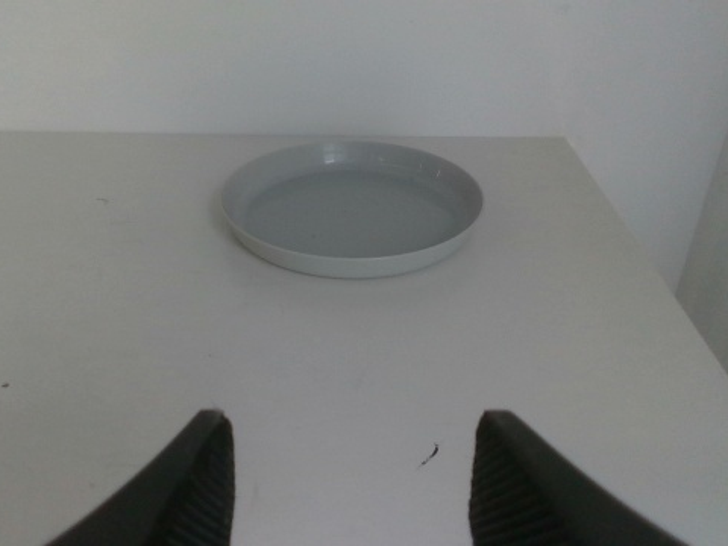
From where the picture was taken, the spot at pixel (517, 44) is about 0.598 m away.
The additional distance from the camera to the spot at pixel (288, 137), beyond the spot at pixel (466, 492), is 0.340 m.
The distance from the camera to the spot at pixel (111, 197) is 0.516 m.
